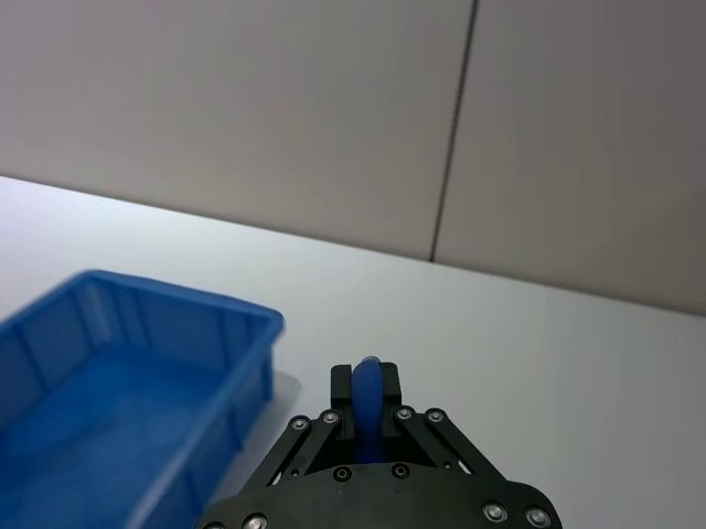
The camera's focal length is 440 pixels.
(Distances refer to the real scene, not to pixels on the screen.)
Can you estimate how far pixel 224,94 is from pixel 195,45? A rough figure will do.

6 cm

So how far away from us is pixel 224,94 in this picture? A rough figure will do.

51 cm

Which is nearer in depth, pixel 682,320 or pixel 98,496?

Pixel 98,496

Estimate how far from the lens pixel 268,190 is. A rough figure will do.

56 cm

